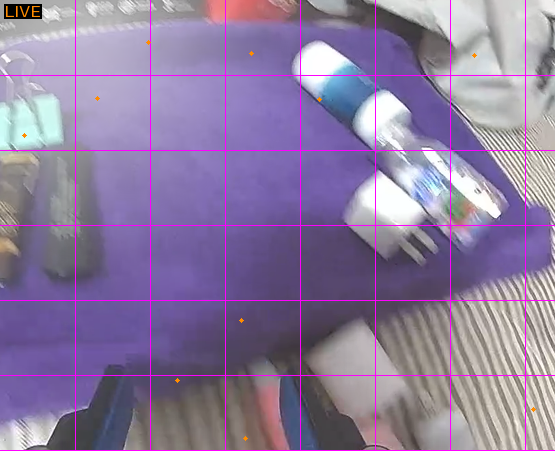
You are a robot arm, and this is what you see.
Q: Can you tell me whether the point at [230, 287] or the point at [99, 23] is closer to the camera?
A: point at [230, 287]
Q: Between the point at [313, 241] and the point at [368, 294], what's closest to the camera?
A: point at [368, 294]
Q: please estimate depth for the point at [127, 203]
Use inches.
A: 7.6
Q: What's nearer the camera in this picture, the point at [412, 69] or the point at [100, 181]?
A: point at [100, 181]
